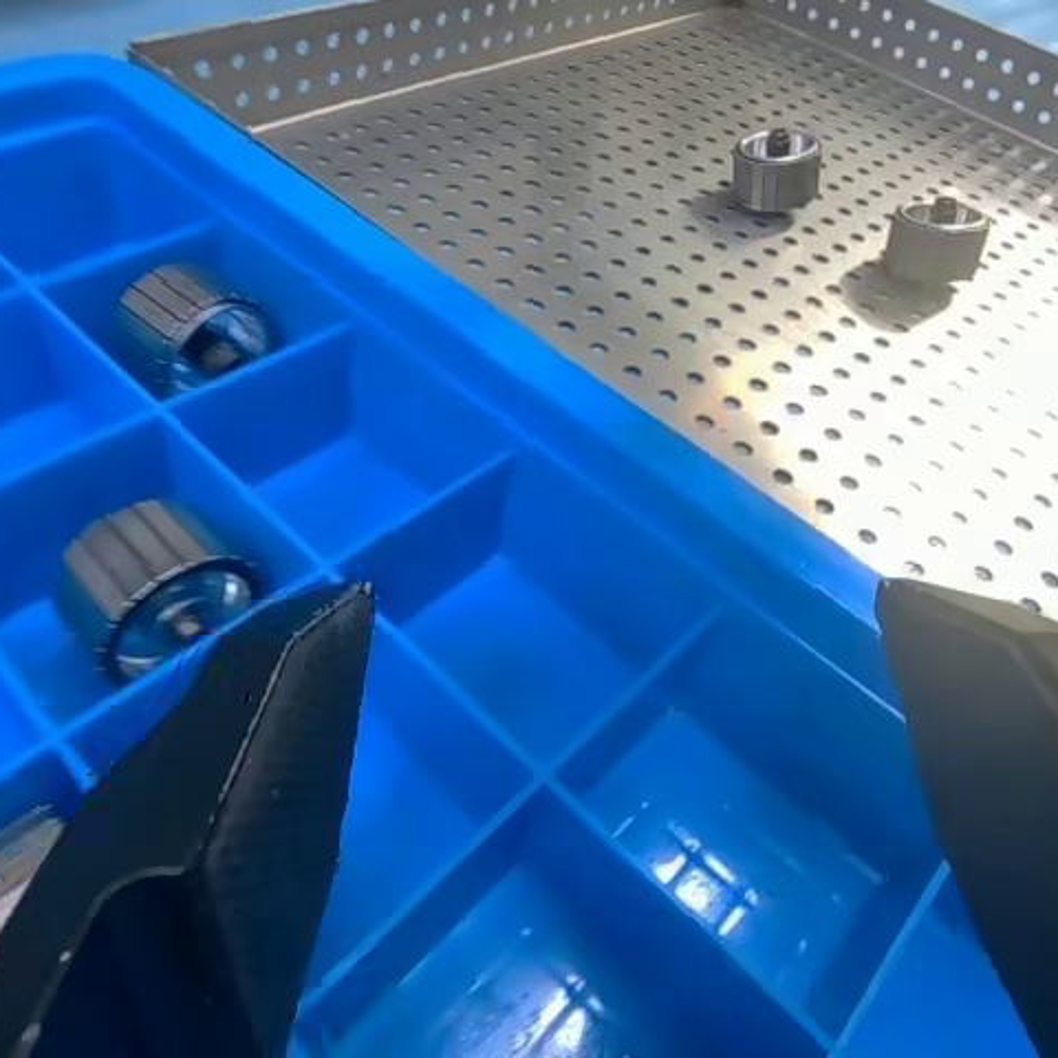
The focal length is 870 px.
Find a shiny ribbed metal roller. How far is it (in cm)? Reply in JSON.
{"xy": [153, 583], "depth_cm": 15.2}
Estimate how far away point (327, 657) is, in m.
0.088
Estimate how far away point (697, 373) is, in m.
0.277
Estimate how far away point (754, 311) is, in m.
0.305
